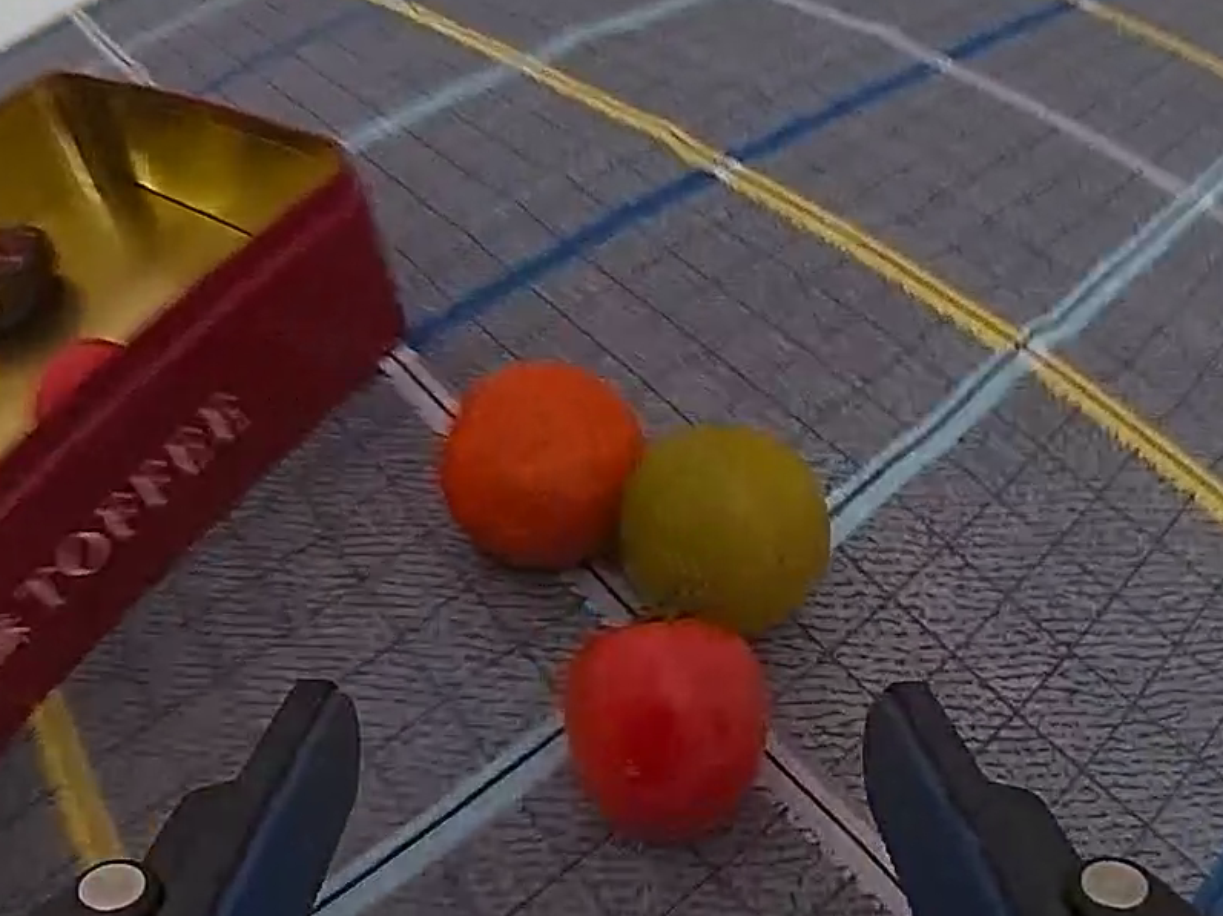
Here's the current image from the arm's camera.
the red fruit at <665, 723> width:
3.0 centimetres
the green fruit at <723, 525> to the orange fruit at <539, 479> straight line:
3.3 centimetres
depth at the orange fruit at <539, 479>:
16.2 centimetres
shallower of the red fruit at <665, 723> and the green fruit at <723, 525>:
The red fruit
